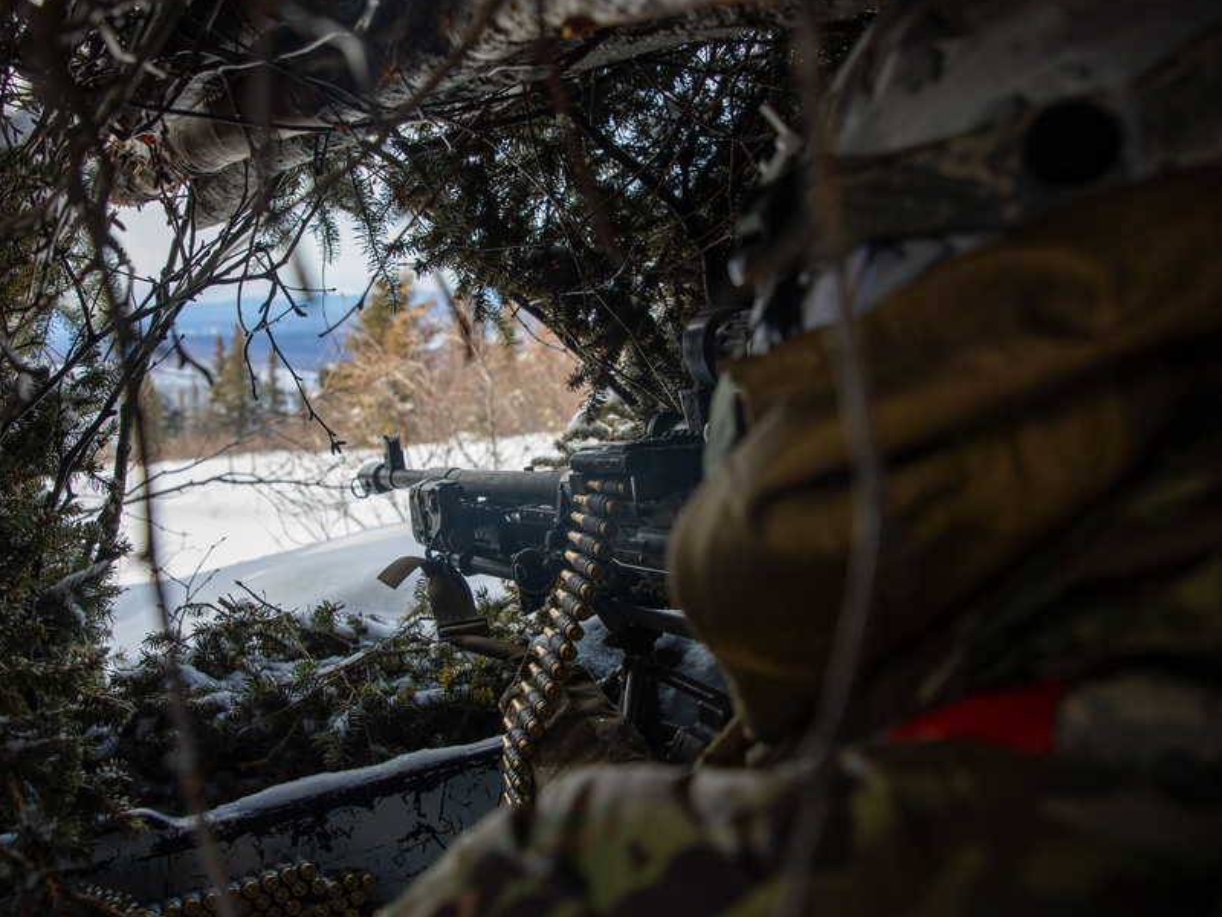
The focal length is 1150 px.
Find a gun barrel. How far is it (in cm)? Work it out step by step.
Position in the image: (468, 480)
Edge pixels: (358, 476), (558, 488)
Span in pixels = sqrt((558 - 358)^2 + (488 - 476)^2) = 200 px
Physical span: about 29.0 cm
Distance from the camera = focal length * physical span / span in pixels = 1150 * 29.0 / 200 = 166.8 cm
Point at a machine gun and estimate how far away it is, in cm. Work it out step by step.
Position in the image: (582, 557)
Edge pixels: (546, 474), (665, 758)
Span in pixels = sqrt((665 - 546)^2 + (758 - 474)^2) = 308 px
Physical span: about 38.5 cm
Distance from the camera = focal length * physical span / span in pixels = 1150 * 38.5 / 308 = 143.8 cm
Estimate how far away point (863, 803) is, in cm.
55.0
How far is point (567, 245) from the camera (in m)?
1.443
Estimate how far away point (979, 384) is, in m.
0.571
